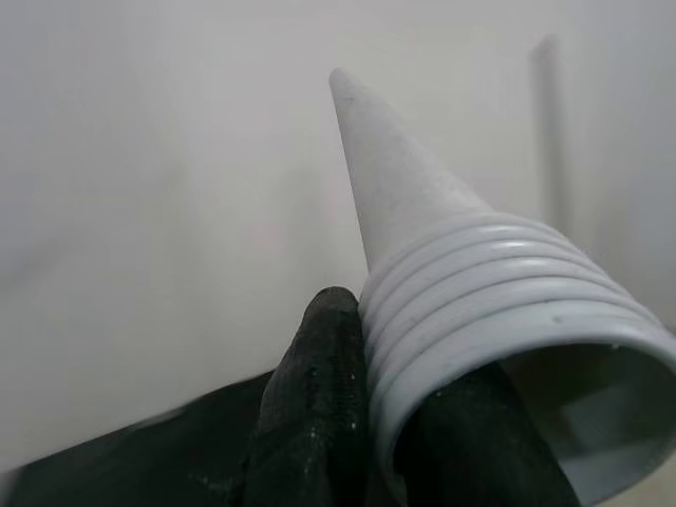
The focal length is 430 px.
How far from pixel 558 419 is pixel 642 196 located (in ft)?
3.172

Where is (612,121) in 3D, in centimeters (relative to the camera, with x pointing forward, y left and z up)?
(80.1, -50.8, 24.6)

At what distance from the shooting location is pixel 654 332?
0.059 metres

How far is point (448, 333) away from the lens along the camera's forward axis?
61 millimetres

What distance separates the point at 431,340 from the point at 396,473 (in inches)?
0.81

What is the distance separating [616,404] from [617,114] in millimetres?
917

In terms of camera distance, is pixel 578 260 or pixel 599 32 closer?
pixel 578 260

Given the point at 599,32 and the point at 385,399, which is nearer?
the point at 385,399

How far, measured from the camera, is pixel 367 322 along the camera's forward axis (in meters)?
0.073

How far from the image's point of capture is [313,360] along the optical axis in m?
0.063

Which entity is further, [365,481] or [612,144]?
[612,144]

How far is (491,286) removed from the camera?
0.203ft

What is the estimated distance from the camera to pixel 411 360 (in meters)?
0.062

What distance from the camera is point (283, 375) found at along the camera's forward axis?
64 mm

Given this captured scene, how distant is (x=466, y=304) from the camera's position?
0.061m

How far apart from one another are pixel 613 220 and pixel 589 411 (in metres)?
0.904

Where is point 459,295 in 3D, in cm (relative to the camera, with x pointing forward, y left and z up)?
(6.3, -1.7, -0.6)

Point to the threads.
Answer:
(498, 285)
